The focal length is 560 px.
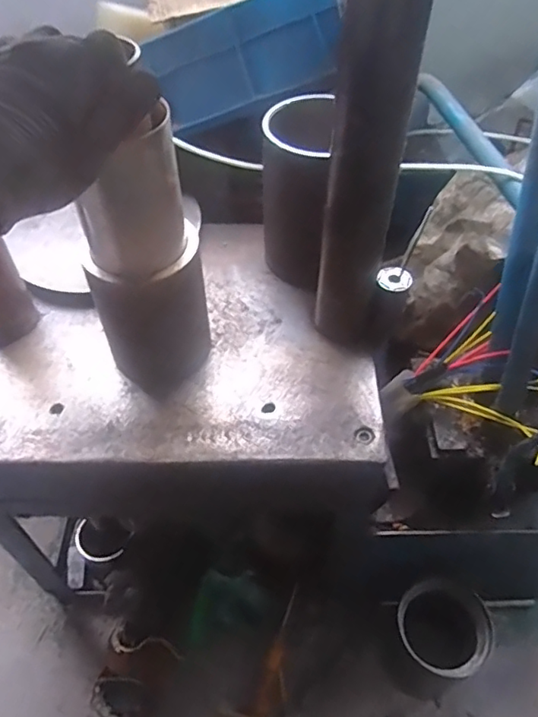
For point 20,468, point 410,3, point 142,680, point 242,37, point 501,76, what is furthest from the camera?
point 501,76

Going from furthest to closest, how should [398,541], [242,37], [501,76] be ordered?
[501,76]
[398,541]
[242,37]

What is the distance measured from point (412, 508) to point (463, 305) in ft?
0.884

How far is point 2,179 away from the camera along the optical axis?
12.64 inches

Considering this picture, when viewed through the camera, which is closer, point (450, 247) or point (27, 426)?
point (27, 426)

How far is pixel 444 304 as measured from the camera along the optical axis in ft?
2.426

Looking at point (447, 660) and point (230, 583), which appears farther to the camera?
point (230, 583)

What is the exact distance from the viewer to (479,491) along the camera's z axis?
2.165 ft

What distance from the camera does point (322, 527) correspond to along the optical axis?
0.736 m

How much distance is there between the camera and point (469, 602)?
2.477 ft

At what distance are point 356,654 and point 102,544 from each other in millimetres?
414

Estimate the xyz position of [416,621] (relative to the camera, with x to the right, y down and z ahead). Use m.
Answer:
(0.208, 0.371, 0.784)

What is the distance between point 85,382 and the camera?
2.010 ft

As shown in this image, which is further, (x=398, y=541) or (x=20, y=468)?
(x=398, y=541)

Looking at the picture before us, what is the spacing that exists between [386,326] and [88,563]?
0.615 metres

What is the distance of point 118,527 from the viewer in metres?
0.872

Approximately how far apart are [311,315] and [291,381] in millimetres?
101

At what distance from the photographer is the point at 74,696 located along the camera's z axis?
2.652 feet

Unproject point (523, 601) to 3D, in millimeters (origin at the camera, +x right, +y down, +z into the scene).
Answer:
(394, 377, 861)

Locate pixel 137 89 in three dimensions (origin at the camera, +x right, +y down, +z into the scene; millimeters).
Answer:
(-84, -172, 355)

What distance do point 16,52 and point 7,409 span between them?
0.364 m

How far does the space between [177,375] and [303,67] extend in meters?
0.422

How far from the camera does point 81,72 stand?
0.342m
